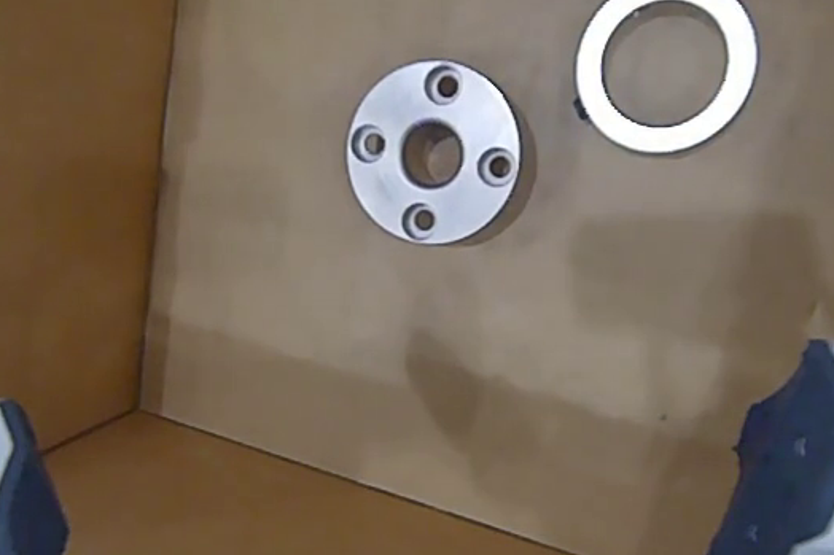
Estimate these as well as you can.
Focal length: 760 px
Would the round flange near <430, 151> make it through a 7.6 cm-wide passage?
Yes.
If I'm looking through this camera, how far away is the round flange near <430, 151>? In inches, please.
10.1 in.
